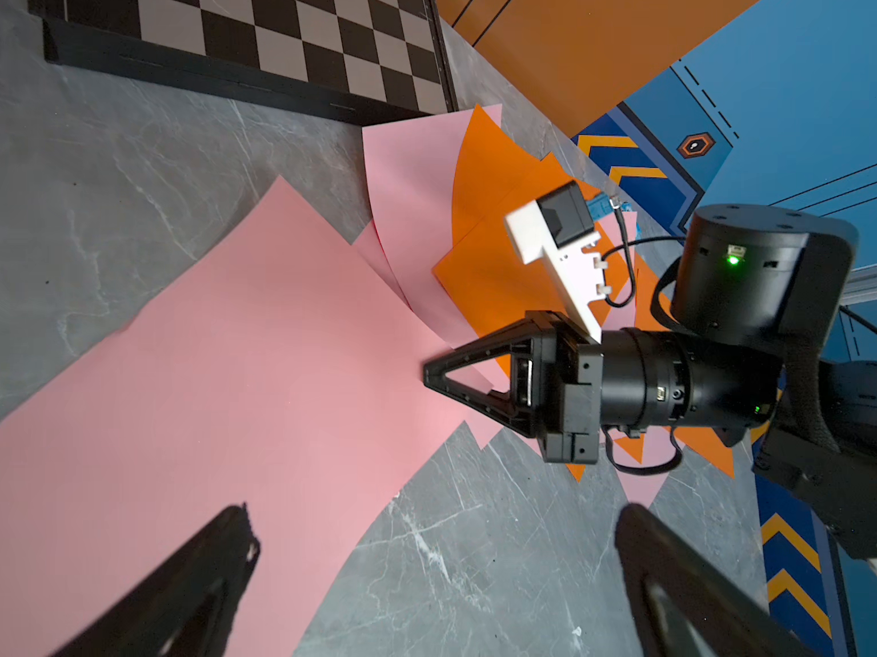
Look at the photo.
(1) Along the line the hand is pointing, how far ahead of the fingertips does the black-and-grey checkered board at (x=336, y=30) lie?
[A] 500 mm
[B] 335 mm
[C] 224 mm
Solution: B
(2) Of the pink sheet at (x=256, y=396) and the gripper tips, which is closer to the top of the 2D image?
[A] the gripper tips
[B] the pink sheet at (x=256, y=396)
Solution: B
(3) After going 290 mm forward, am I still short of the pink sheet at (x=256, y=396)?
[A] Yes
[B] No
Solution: B
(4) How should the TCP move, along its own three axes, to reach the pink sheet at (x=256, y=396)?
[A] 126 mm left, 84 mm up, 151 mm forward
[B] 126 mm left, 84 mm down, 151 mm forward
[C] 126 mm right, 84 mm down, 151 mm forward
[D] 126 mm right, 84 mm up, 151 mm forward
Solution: B
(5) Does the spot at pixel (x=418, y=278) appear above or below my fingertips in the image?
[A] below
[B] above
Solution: B
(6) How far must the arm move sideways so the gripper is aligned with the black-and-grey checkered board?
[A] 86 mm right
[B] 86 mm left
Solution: B
